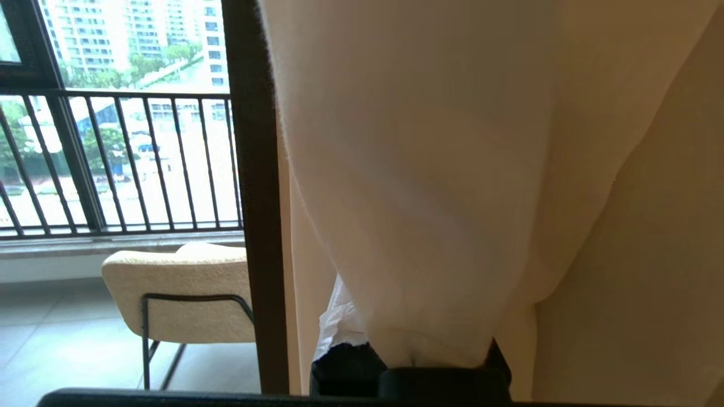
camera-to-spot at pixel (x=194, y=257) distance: 107.3 cm
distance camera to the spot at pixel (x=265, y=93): 25.6 cm
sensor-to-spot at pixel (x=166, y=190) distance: 192.1 cm
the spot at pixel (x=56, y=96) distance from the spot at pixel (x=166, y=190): 60.7 cm
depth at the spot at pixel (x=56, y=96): 160.1 cm
